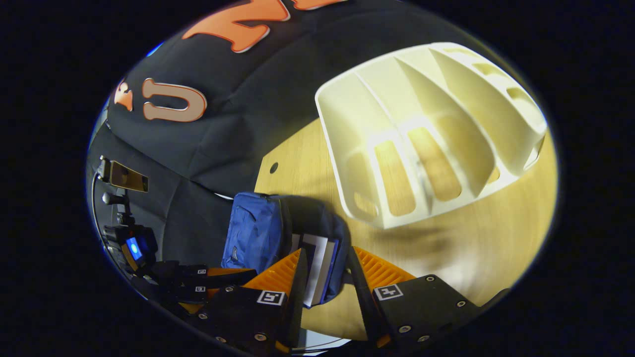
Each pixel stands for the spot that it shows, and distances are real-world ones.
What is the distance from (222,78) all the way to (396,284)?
58.3 cm

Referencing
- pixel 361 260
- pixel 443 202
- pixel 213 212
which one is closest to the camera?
pixel 361 260

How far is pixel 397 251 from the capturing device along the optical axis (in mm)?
225

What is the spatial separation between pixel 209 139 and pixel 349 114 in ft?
1.948

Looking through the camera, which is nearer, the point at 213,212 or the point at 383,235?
the point at 383,235

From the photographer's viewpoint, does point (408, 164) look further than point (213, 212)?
No

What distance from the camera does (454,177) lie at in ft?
0.653

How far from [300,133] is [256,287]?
59.0 centimetres

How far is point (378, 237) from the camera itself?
0.259 m

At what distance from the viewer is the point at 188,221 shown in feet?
2.143

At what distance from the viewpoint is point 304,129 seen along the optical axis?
1.889 feet

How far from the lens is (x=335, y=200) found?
1.150ft

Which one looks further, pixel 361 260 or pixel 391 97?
pixel 391 97

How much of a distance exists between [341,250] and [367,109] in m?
0.301

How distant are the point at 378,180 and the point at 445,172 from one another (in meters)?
0.135

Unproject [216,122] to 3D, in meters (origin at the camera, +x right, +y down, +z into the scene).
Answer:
(-0.391, -0.256, 0.469)

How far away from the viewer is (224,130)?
516mm

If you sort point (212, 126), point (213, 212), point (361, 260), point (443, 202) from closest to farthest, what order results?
point (361, 260) < point (443, 202) < point (212, 126) < point (213, 212)

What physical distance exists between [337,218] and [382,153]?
0.181 metres

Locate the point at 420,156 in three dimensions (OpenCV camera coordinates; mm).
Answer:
(193, -56, 255)

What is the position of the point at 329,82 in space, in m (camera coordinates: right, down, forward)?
(0.016, -0.185, 0.211)

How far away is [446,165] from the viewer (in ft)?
0.706

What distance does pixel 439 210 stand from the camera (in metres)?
0.203
